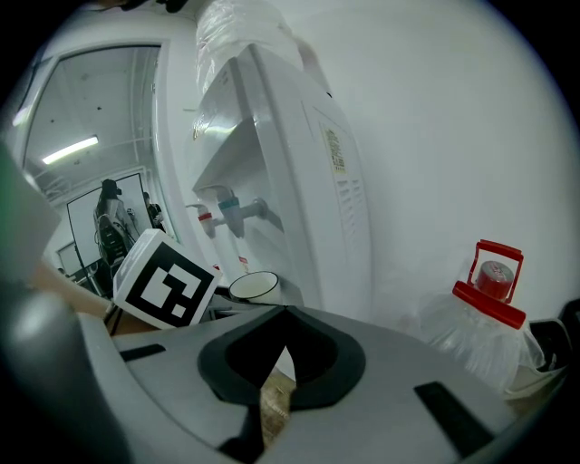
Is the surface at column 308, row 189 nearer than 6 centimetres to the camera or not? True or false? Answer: False.
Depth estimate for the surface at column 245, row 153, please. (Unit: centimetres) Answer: About 15 centimetres.
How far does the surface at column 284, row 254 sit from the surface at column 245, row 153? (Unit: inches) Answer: About 5 inches.
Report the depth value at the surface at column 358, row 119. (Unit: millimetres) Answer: About 236 millimetres.
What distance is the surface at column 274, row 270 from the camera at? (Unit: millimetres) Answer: About 211 millimetres.
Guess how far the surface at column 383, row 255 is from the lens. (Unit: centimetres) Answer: About 31 centimetres.
